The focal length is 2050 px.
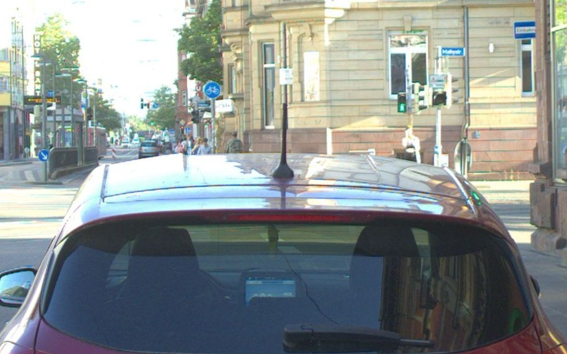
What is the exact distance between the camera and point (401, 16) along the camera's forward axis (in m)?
62.5

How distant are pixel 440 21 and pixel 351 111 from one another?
12.5 feet

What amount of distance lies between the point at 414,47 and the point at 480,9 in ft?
7.71

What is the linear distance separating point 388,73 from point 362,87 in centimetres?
93

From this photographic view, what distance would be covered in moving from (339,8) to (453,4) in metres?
3.47

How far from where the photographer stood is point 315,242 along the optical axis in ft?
16.1

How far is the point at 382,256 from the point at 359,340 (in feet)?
0.77

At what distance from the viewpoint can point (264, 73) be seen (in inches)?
3045

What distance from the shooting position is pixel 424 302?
4.74 m

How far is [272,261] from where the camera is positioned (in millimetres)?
4755

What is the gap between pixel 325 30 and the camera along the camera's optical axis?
207 ft

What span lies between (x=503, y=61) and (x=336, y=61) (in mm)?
5111

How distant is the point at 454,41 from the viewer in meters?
62.4

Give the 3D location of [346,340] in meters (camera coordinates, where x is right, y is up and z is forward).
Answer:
(0.15, -0.38, 4.75)

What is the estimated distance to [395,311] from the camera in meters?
4.77

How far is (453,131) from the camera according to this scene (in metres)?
62.4

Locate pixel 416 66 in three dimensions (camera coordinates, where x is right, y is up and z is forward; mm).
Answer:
(4079, 3359, 62765)

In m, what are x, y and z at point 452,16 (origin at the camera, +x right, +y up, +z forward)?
(5.15, 4.87, 62.37)
